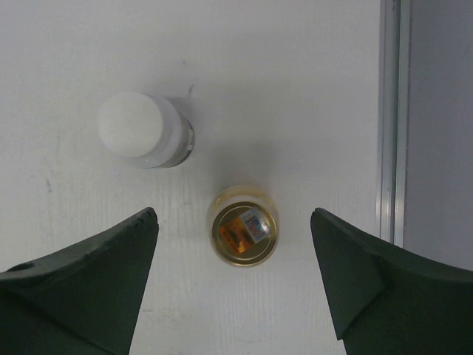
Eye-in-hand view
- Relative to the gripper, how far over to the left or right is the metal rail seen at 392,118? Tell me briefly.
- 14.1 cm right or so.
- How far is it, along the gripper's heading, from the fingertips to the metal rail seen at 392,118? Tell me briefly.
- Close to 12.6 cm.
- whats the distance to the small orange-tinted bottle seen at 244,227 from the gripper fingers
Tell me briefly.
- Distance is 1.3 cm.
